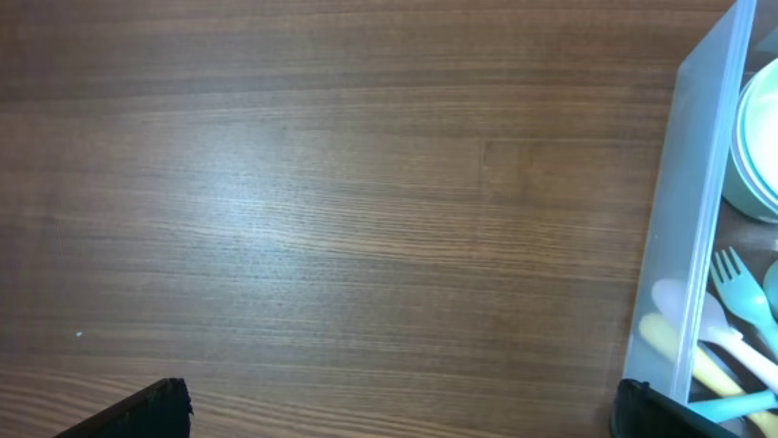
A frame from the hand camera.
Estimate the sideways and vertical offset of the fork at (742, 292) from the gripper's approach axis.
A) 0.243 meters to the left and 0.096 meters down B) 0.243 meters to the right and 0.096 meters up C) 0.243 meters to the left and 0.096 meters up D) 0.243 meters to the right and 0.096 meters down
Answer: D) 0.243 meters to the right and 0.096 meters down
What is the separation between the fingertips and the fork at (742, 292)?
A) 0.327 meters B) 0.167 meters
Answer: A) 0.327 meters
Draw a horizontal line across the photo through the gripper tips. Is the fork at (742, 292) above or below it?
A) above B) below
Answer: A) above
